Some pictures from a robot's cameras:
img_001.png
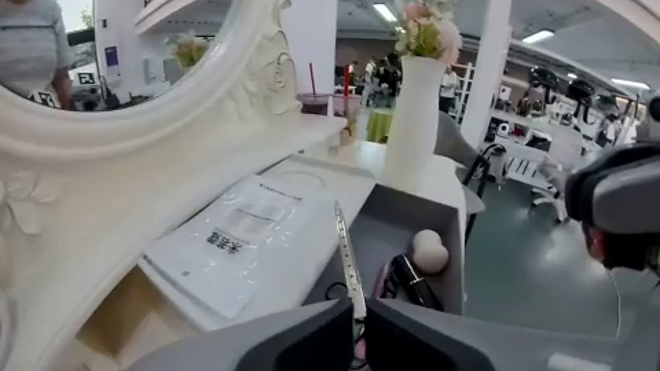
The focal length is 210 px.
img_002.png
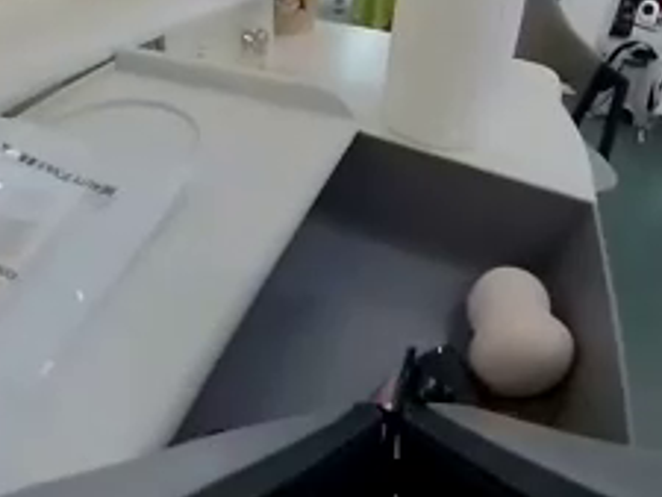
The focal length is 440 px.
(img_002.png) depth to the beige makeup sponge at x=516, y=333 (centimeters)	16
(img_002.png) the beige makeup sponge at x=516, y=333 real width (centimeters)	4
